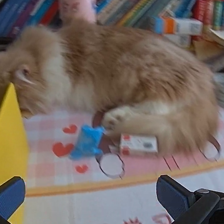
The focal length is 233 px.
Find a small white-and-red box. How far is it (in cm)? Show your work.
Pixel: (138, 145)
Endpoints: (119, 144), (157, 146)
Size in pixels = √((157 - 119)² + (146 - 144)²) = 38 px
Physical size ≈ 5.8 cm
Distance from the camera = focal length × physical size / size in pixels = 233 × 5.8 / 38 = 35.6 cm
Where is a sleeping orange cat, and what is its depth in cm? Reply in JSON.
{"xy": [116, 73], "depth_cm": 37.8}
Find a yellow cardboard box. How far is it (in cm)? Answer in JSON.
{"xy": [8, 131], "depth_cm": 25.2}
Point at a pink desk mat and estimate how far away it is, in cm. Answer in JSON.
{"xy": [91, 206], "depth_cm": 27.3}
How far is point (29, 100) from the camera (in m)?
0.423
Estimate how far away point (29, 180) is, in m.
0.307
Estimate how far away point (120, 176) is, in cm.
30.9
